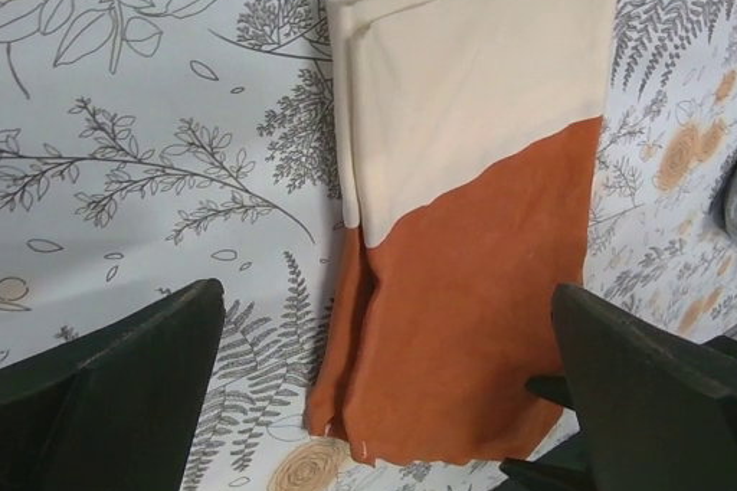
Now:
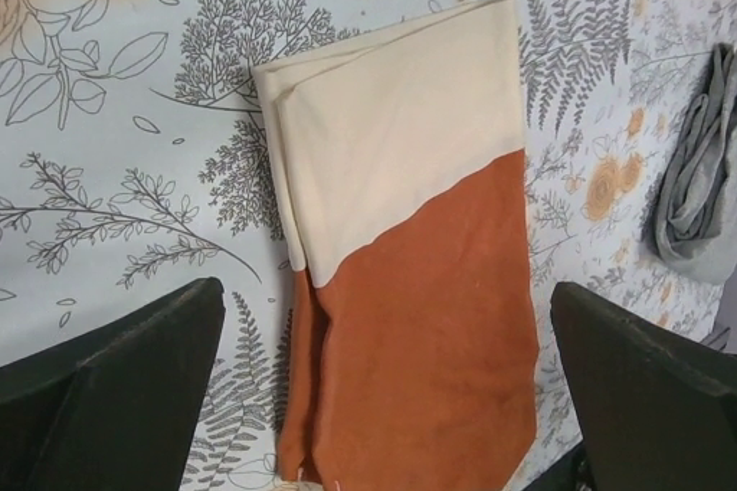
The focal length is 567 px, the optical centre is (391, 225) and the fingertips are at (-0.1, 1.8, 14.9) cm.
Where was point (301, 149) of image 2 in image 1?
[370, 96]
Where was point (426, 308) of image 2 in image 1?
[475, 276]
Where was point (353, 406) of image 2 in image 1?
[390, 370]
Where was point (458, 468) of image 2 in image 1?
[482, 436]
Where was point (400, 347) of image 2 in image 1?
[444, 313]
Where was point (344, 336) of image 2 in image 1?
[389, 299]
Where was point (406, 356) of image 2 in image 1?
[448, 322]
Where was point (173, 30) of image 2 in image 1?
out of view
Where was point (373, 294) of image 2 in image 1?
[424, 257]
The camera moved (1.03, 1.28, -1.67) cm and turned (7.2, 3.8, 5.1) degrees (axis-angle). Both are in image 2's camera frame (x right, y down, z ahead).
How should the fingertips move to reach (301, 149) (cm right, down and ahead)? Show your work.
Same point in image 1: (370, 96)
Lens distortion: small
Corrected for the turn = (370, 96) rotated by (-7.2, -3.8, -5.1) degrees = (325, 173)
Parallax in x = 325 - 301 = 24 px
Pixels from centre = 325 - 391 = -66 px
Depth = (focal length * move right - pixels from centre * move ahead) / parallax = (567 * 1.03 - (-66) * (-1.67)) / 24 = (584.01 - 110.22) / 24 = 473.79 / 24 = 19.7 cm
Right of the camera = (x - centre x) * depth / focal length = (301 - 391) * 19.7 / 567 = -3.1 cm
Down from the camera = (y - centre y) * depth / focal length = (149 - 225) * 19.7 / 567 = -2.6 cm
Offset = (right, down, depth) - fingertips = (-3.1, -2.6, 19.7) - (-0.1, 1.8, 14.9) = (-3.0, -4.4, 4.8) cm
If I closed now, would that point be between the fingertips? no
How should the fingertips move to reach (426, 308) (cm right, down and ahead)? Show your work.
Same point in image 1: (475, 276)
Lens distortion: small
Corrected for the turn = (475, 276) rotated by (-7.2, -3.8, -5.1) degrees = (446, 342)
Parallax in y = 342 - 308 = 34 px
Pixels from centre = 342 - 225 = 117 px
Depth = (focal length * move down - pixels from centre * move ahead) / parallax = (567 * 1.28 - 117 * (-1.67)) / 34 = (725.76 - (-195.39)) / 34 = 921.15 / 34 = 27.1 cm
Right of the camera = (x - centre x) * depth / focal length = (426 - 391) * 27.1 / 567 = 1.7 cm
Down from the camera = (y - centre y) * depth / focal length = (308 - 225) * 27.1 / 567 = 4.0 cm
Offset = (right, down, depth) - fingertips = (1.7, 4.0, 27.1) - (-0.1, 1.8, 14.9) = (1.8, 2.2, 12.2) cm
If I closed now, would that point be between the fingertips? no
